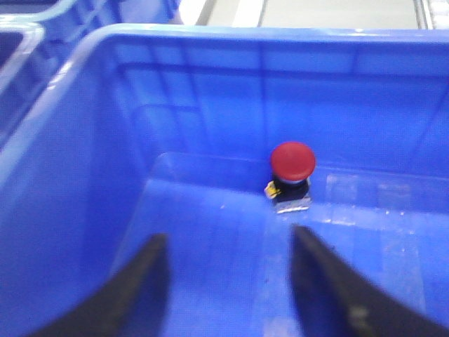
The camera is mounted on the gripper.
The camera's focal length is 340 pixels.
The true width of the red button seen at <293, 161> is 3.5 centimeters.
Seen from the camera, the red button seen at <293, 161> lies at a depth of 27.6 centimeters.
